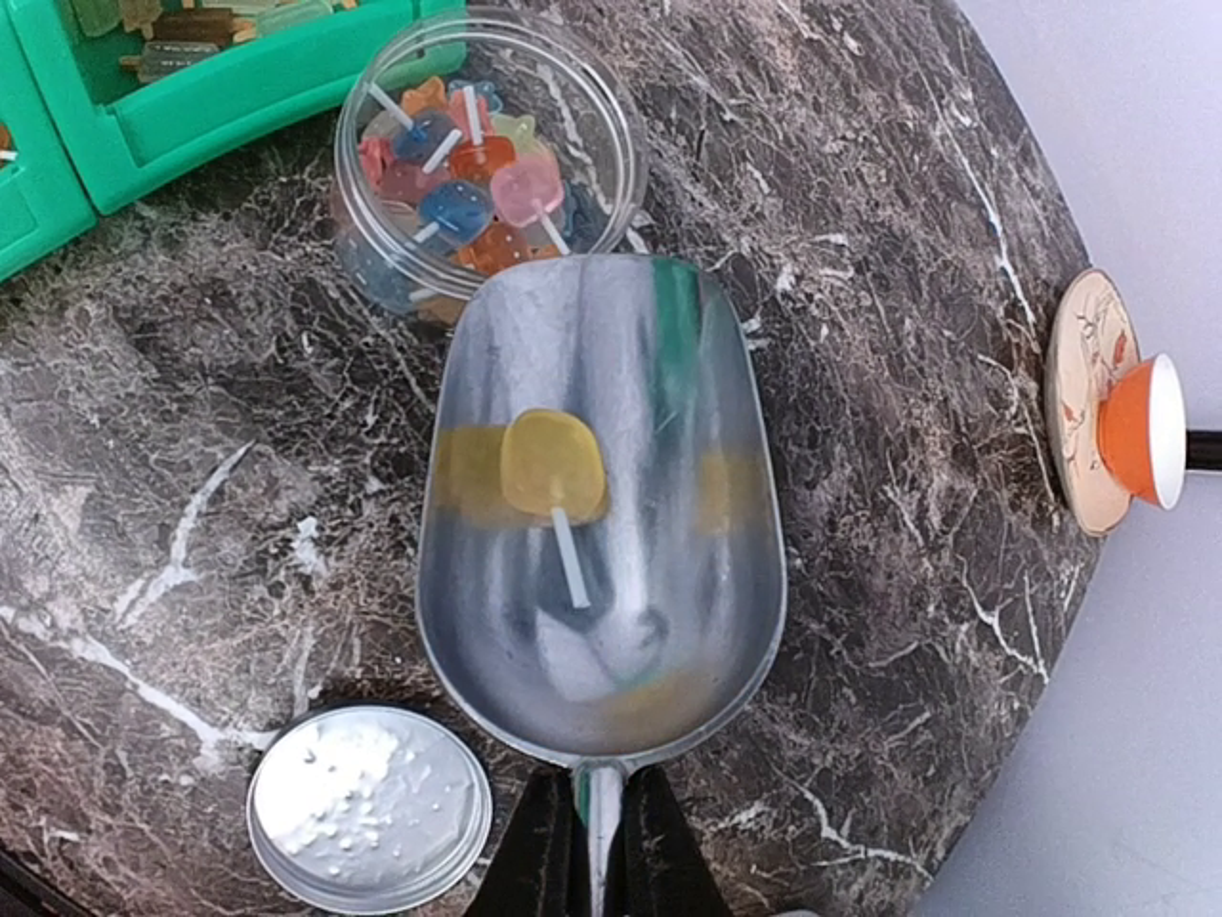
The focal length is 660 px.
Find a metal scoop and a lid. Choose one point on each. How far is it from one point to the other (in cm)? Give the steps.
Metal scoop: at (621, 342), depth ≈ 11.4 cm
Lid: at (371, 801), depth ≈ 19.6 cm
Difference in the image plane ≈ 16.1 cm
Depth difference = 19.6 - 11.4 = 8.2 cm
Straight-line distance = √(difference in the image plane² + depth difference²) = √(16.1² + 8.2²) = 18.1 cm
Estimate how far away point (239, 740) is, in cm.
17.9
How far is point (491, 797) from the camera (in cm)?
21.8
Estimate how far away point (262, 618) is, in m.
0.184
